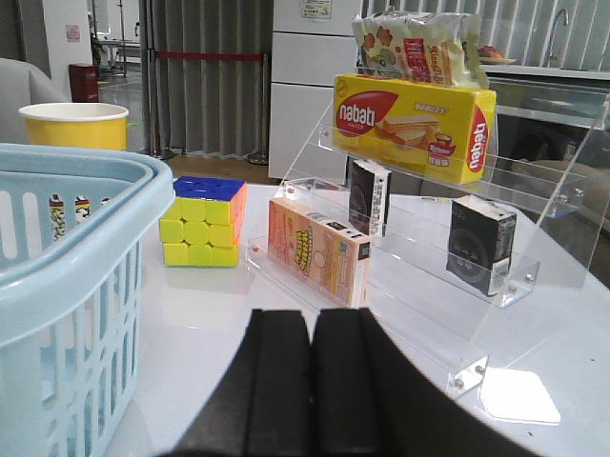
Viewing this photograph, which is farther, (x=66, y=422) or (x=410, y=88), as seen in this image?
(x=410, y=88)

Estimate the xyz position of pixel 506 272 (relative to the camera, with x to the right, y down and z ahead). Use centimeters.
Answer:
(17.4, 4.7, 40.3)

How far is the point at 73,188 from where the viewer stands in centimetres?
34.5

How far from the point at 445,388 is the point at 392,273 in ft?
0.69

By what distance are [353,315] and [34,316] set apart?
0.12m

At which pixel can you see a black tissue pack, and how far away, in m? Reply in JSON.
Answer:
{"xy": [480, 245], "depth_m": 0.394}

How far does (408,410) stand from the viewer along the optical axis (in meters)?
0.08

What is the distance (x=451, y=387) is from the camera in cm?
39.1

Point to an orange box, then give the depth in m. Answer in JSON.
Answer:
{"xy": [315, 250], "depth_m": 0.520}

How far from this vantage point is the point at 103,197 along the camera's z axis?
0.34m

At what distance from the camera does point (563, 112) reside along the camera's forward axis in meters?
0.44

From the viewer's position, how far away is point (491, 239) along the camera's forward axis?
0.38 m

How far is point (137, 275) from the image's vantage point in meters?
0.32

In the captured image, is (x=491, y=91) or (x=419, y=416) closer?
(x=419, y=416)

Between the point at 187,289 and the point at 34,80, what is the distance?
1.45 metres

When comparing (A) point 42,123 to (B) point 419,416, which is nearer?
(B) point 419,416

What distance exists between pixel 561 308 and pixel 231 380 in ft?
1.84

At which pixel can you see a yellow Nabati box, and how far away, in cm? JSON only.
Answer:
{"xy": [415, 125], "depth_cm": 49.6}

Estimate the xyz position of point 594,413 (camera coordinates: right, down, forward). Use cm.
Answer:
(24.0, 16.1, 38.7)

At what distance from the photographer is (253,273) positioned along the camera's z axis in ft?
1.90
